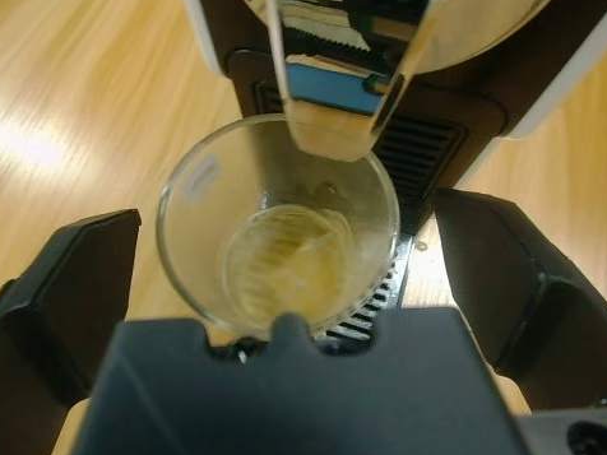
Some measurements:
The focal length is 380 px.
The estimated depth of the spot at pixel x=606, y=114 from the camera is twenty-five centimetres.
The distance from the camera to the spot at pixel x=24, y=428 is seven centimetres.
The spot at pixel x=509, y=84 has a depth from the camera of ten centimetres.
